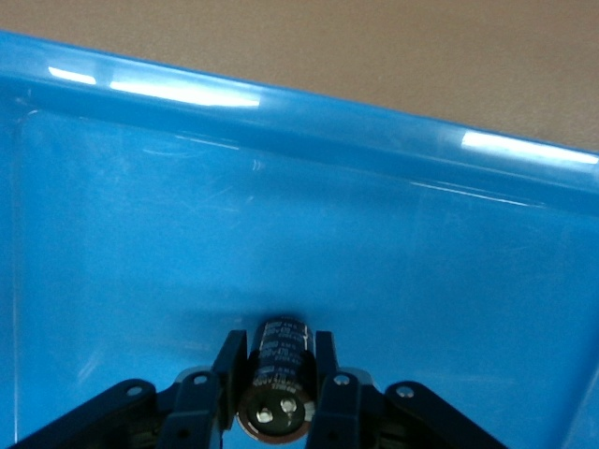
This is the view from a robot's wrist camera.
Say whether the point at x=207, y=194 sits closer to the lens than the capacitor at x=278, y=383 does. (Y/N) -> N
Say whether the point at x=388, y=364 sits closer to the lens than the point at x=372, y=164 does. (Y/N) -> N
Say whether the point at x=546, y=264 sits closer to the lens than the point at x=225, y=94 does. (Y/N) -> N
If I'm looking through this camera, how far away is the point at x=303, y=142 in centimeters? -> about 13.9 centimeters
